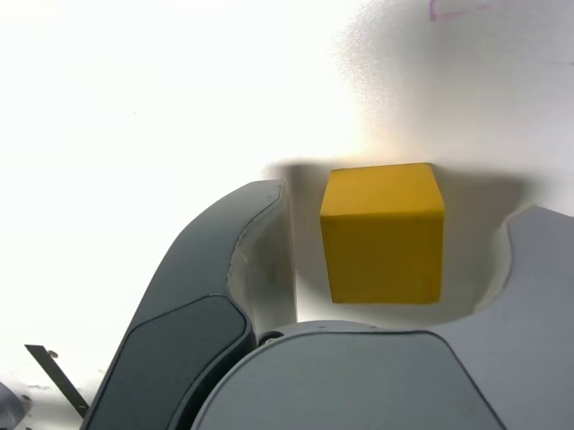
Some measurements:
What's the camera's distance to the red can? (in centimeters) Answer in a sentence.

There isn't a red can in this view.

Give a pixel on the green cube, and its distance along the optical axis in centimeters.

The camera can't see the green cube from here.

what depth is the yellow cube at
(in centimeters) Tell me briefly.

Close to 11.5 cm.

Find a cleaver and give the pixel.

The camera can't see the cleaver from here.

